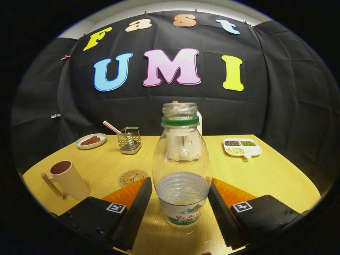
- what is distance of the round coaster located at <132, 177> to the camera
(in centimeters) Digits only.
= 26.1
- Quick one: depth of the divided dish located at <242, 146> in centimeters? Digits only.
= 37.9
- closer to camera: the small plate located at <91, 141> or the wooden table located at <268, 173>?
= wooden table
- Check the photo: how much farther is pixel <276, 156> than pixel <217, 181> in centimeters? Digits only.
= 15.7
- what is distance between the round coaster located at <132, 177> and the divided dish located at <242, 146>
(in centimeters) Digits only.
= 40.0
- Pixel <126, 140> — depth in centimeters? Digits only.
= 45.1
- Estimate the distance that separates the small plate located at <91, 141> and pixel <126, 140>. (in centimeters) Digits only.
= 29.2
